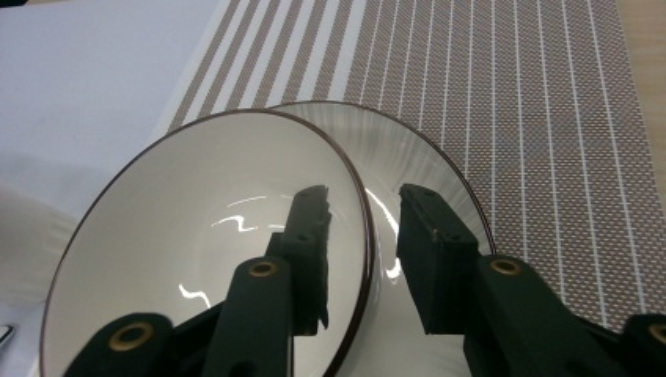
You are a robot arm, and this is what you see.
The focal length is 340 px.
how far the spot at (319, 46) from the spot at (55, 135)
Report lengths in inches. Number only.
9.8
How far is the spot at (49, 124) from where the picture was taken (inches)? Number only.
12.3
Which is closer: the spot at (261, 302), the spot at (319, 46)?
spot at (261, 302)
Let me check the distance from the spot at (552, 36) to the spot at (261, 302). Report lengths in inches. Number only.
8.9
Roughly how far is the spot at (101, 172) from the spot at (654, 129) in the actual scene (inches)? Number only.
13.9
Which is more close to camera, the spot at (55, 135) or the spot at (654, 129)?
spot at (654, 129)
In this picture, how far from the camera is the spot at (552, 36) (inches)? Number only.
7.8
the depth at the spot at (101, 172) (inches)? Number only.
10.2
